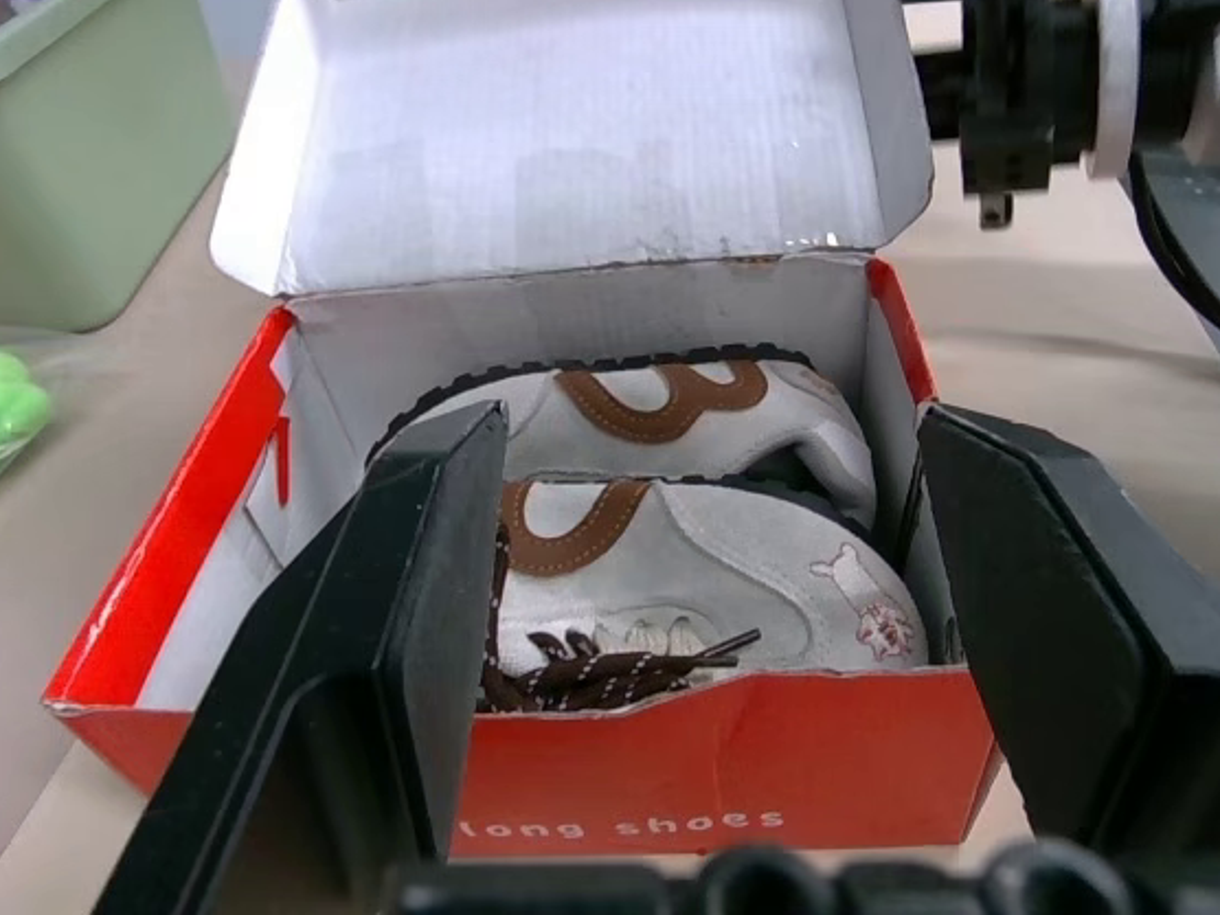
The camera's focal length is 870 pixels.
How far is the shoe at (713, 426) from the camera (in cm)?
25.5
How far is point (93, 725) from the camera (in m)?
0.180
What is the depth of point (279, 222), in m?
0.281
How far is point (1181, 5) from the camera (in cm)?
23.4
